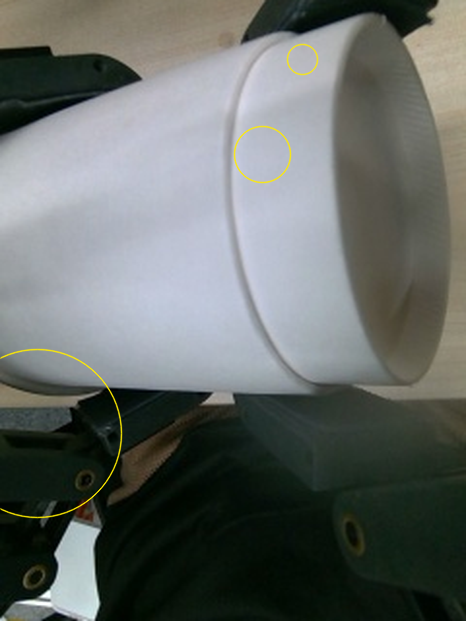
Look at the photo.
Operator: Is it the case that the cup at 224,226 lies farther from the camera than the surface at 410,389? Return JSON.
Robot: {"result": false}
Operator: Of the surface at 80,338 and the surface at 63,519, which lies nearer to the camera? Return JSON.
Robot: {"result": "surface at 80,338"}
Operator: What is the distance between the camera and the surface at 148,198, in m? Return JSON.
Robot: {"result_m": 0.059}
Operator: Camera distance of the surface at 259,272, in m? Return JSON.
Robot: {"result_m": 0.054}
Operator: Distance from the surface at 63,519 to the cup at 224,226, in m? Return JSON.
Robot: {"result_m": 0.089}
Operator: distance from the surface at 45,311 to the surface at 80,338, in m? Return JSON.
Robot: {"result_m": 0.007}
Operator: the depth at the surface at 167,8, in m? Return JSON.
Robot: {"result_m": 0.156}
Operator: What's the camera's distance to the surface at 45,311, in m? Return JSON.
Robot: {"result_m": 0.071}
